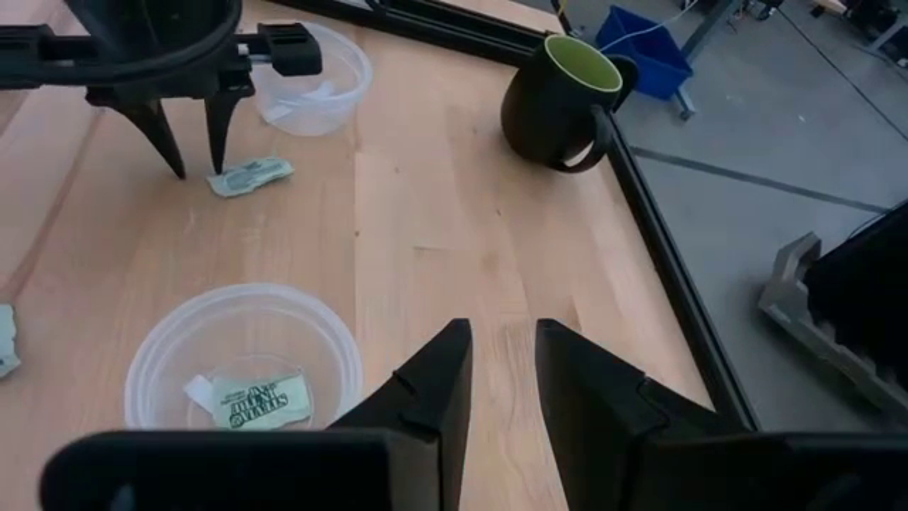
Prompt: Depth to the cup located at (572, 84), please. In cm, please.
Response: It's about 40.8 cm away.

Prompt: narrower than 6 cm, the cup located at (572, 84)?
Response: No.

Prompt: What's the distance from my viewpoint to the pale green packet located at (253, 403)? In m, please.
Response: 0.257 m from the camera.

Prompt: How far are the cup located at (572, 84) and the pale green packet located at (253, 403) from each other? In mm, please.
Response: approx 355 mm

